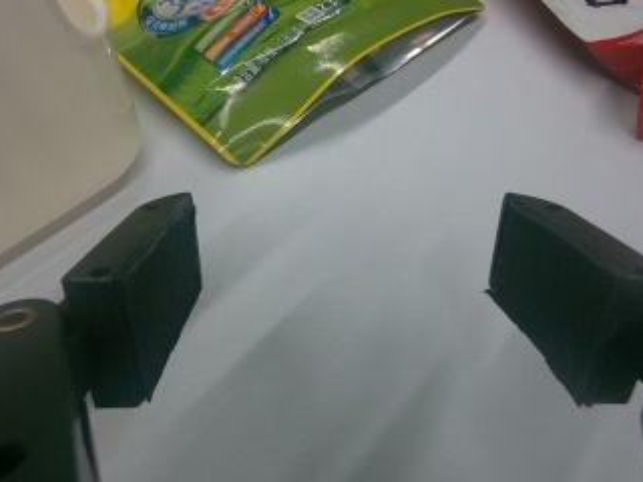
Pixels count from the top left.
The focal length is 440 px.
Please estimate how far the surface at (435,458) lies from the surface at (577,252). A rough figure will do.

6 centimetres

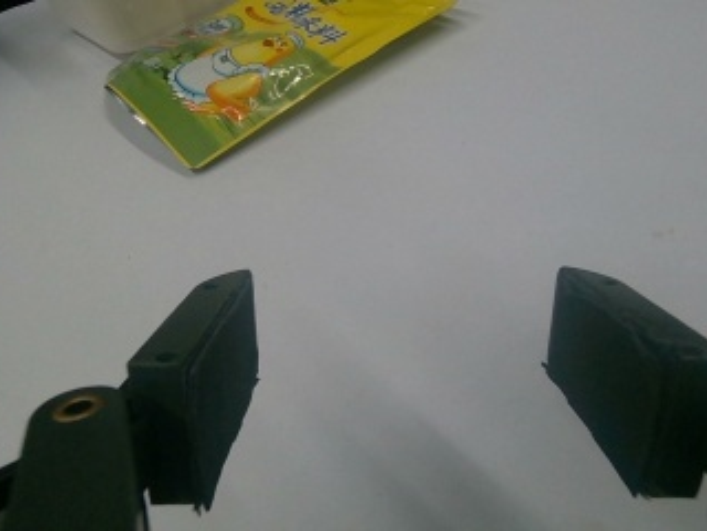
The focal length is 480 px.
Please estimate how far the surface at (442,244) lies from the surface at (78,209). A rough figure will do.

18 centimetres

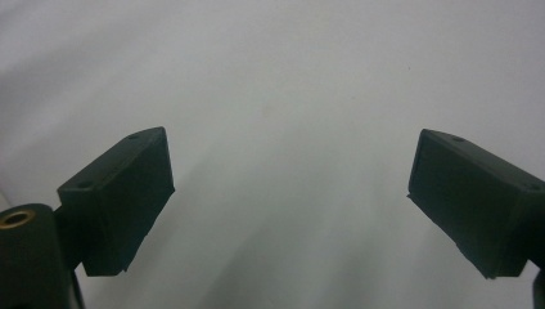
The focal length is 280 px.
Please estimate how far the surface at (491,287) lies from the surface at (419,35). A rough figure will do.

16 centimetres

